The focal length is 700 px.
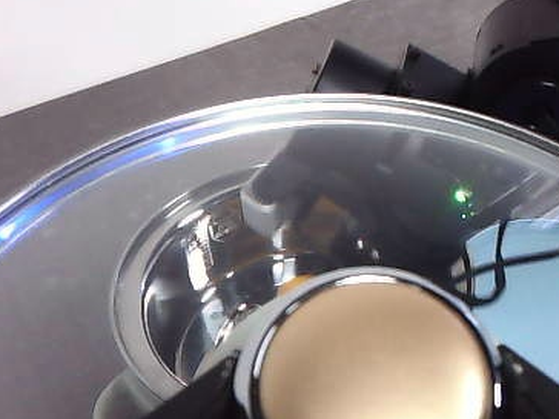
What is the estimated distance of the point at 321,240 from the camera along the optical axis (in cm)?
22.9

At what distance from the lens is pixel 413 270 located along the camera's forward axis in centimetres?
23.0

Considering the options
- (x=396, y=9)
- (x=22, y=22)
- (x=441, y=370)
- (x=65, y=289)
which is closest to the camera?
(x=441, y=370)

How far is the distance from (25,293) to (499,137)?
0.146 meters

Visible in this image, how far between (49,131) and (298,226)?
2.179 ft

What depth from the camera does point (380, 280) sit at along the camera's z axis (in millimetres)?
116

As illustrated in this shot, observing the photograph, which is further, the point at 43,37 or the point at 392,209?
the point at 43,37

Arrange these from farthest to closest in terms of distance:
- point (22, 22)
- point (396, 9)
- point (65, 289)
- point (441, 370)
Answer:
point (396, 9) → point (22, 22) → point (65, 289) → point (441, 370)

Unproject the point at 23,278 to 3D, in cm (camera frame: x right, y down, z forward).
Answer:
(-7.0, 1.9, 20.4)

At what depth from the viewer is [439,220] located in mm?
223

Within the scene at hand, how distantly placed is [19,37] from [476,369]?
0.799m

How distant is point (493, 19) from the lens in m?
0.364

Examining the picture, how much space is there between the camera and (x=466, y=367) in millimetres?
106

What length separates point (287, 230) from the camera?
0.227 m

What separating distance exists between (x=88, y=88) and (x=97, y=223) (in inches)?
28.02

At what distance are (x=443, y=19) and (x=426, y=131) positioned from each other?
0.779 m

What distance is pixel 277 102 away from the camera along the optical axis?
8.62 inches

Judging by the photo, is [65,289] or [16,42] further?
[16,42]

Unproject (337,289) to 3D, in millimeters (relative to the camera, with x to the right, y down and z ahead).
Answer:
(10, 13, 116)

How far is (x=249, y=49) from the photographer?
0.922 m

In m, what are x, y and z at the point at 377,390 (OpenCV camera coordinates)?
(0.015, 0.028, 0.105)

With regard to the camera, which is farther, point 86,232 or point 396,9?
point 396,9
